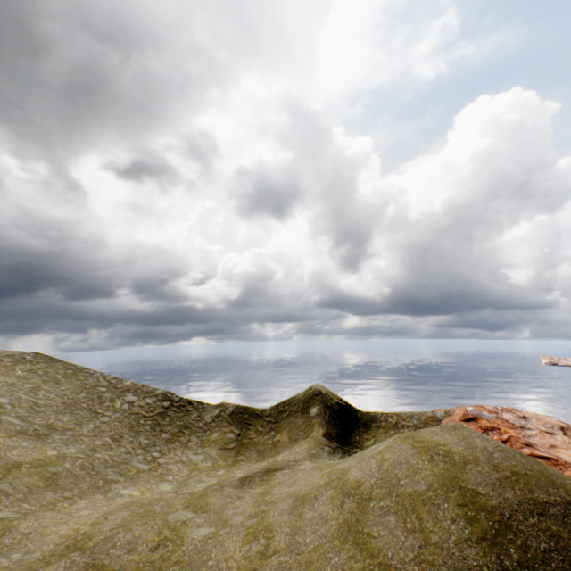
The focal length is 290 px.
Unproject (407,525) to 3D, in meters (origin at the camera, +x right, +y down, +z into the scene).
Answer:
(3.26, 6.41, 7.64)

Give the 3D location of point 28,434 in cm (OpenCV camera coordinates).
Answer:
(-1582, 916, 1761)

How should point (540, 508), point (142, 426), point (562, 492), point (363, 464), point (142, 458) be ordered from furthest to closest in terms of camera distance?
point (142, 426) → point (142, 458) → point (363, 464) → point (562, 492) → point (540, 508)

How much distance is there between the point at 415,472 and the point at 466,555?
2506mm

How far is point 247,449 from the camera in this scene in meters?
25.6

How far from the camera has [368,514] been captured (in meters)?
8.41

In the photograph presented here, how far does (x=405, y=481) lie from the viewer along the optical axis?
352 inches

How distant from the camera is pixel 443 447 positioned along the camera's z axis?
32.2 feet

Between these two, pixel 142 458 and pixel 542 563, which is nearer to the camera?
pixel 542 563

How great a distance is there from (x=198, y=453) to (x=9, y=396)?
14.7 meters

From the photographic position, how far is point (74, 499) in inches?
522

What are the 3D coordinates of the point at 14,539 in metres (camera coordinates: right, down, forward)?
(-8.92, 8.36, 9.41)

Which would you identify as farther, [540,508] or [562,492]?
[562,492]

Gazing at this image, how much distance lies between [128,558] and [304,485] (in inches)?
264

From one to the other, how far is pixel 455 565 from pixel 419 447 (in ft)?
12.5

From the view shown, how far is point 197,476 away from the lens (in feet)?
65.9

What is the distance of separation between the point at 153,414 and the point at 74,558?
2006cm

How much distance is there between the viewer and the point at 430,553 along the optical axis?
6852 millimetres

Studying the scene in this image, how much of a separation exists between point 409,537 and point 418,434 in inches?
177

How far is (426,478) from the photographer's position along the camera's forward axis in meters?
8.74

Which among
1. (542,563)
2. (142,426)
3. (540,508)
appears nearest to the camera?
(542,563)

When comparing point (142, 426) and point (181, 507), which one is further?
point (142, 426)

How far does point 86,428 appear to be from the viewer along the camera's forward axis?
21.6m
